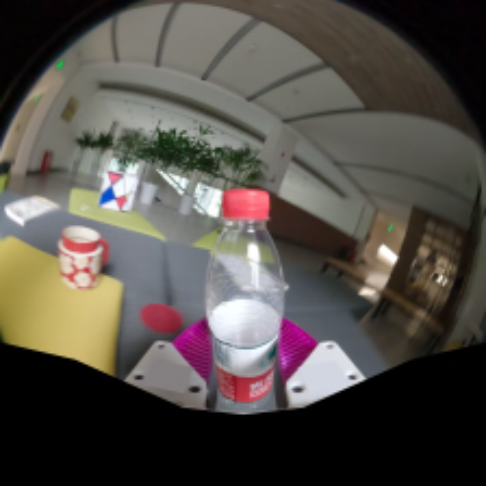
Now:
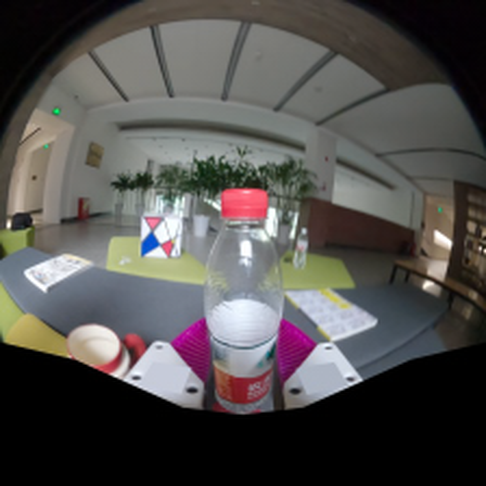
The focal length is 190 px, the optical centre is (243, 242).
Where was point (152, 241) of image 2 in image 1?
[110, 194]
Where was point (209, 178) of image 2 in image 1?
[166, 149]
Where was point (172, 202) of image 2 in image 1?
[125, 167]
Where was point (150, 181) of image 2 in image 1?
[111, 142]
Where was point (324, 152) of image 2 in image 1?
[282, 148]
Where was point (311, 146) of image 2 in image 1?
[271, 139]
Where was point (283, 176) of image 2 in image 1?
[236, 161]
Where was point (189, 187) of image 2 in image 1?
[145, 155]
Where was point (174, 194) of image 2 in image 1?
[129, 159]
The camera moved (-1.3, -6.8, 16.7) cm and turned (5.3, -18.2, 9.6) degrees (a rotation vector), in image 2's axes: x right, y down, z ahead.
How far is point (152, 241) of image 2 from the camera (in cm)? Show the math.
Match in image 1: (110, 194)
Lens distortion: too large to triangulate
Estimated depth ≈ 86.3 cm
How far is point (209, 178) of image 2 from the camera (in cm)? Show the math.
Match in image 1: (166, 149)
Lens distortion: too large to triangulate
Estimated depth ≈ 349.1 cm
